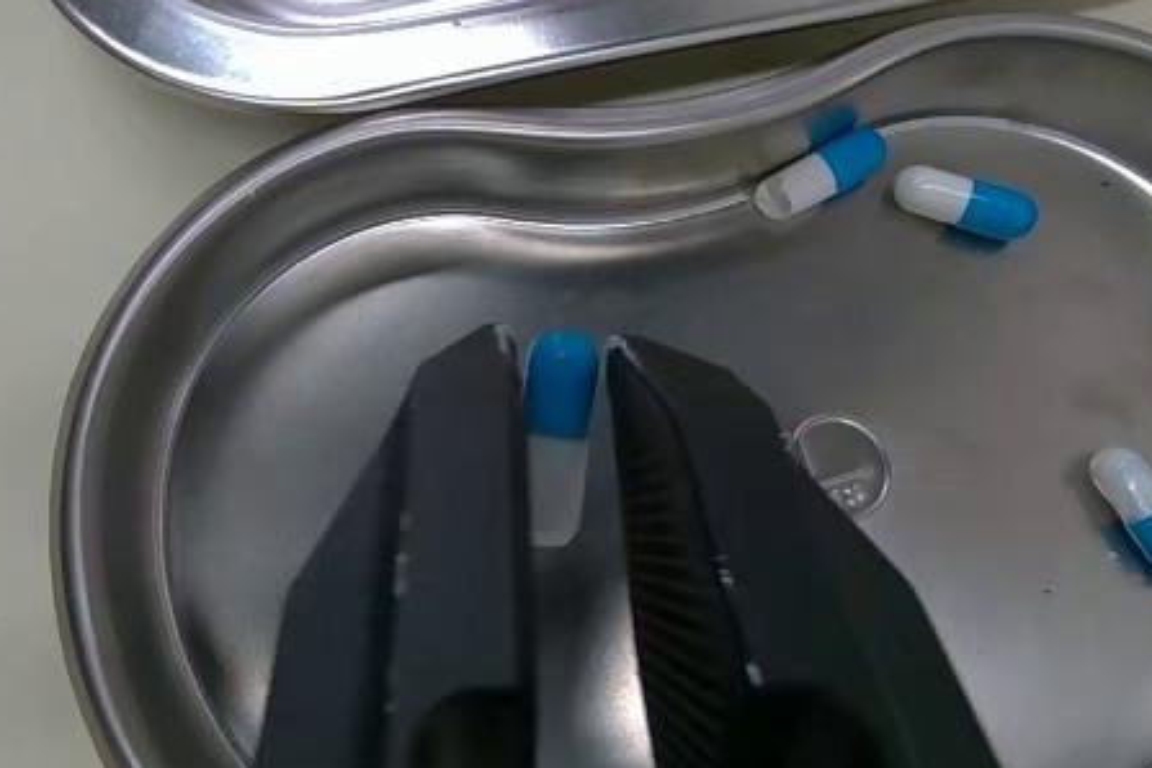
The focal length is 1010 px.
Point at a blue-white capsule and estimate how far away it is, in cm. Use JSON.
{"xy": [983, 207], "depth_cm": 14.9}
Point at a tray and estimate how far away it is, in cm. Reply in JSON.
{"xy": [256, 354], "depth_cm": 14.4}
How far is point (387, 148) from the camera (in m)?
0.135
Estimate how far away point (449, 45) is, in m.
0.139
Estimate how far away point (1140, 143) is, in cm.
15.2
